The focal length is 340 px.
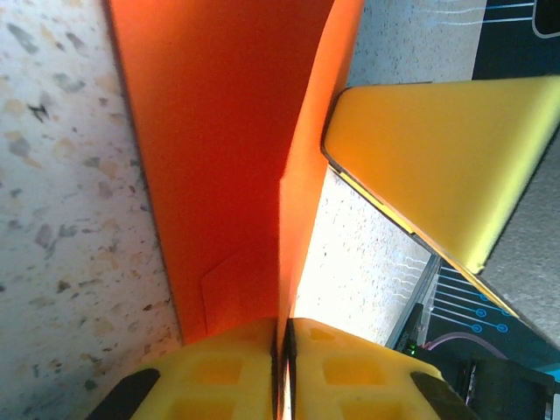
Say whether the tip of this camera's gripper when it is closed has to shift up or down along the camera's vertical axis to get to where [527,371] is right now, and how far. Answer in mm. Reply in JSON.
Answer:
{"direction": "down", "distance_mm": 124}

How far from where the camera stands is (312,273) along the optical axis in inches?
5.82

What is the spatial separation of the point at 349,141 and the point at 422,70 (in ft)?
0.666

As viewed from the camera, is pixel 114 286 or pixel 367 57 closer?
pixel 114 286

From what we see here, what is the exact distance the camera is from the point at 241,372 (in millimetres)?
64

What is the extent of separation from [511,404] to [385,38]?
13.74 inches

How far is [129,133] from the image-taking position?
0.063 metres

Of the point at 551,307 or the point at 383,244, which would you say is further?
the point at 383,244

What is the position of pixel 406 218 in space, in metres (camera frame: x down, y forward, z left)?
(0.002, 0.066, -0.025)

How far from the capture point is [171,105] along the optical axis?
0.067m

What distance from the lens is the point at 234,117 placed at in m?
0.082

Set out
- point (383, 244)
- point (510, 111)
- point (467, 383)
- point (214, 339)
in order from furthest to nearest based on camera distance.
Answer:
point (467, 383) > point (383, 244) > point (214, 339) > point (510, 111)

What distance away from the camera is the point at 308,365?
65 millimetres

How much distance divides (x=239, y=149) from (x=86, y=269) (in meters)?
0.044

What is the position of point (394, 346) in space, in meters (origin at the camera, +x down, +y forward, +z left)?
(0.158, 0.390, -0.132)

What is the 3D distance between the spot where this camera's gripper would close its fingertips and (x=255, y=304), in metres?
0.016

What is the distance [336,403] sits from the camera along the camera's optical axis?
0.181 ft

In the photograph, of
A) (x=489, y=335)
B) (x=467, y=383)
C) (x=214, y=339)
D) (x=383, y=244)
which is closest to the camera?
(x=214, y=339)

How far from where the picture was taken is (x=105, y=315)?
0.217ft

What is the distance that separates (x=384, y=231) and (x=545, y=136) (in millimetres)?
189

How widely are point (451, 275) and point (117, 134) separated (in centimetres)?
71.5

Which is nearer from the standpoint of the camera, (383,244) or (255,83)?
(255,83)

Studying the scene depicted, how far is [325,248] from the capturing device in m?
0.155

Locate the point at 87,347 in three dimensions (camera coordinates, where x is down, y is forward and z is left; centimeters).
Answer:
(2.6, 6.4, 3.7)

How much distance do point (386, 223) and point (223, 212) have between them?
176 millimetres

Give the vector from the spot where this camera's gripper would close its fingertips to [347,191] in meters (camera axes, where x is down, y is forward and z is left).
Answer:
(-0.043, 0.070, -0.031)

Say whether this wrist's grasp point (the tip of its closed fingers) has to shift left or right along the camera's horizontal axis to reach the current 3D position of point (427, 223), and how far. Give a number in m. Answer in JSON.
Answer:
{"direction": "right", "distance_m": 0.026}
